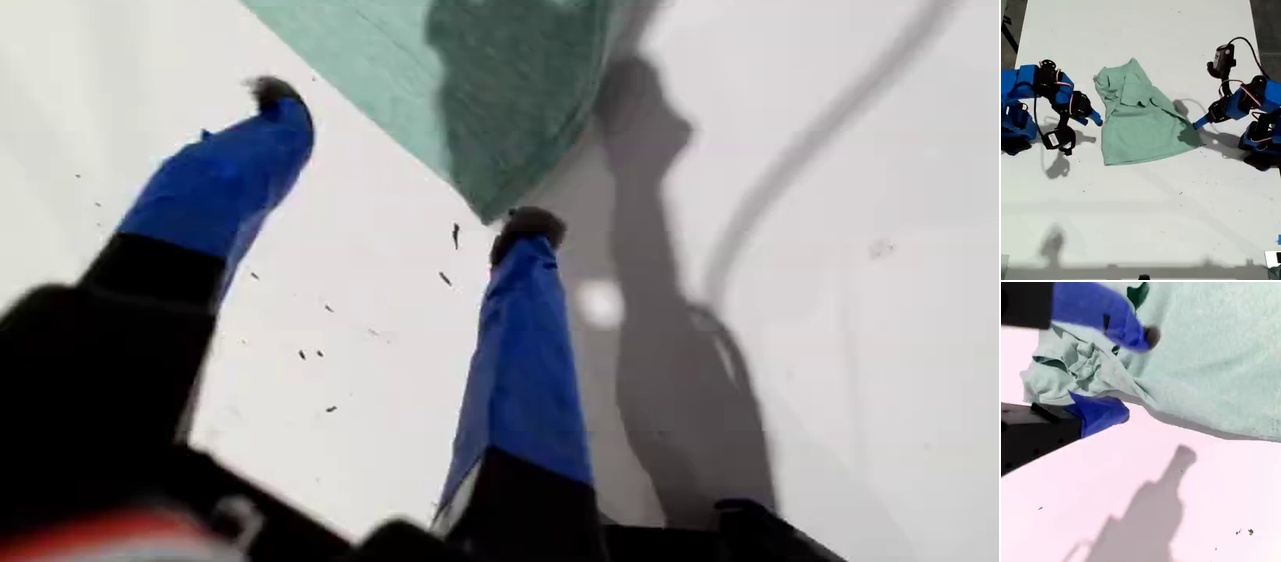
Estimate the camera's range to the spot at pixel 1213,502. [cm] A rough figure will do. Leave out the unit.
16
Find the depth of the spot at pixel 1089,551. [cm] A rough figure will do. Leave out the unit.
19
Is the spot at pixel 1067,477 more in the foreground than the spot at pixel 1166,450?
nope
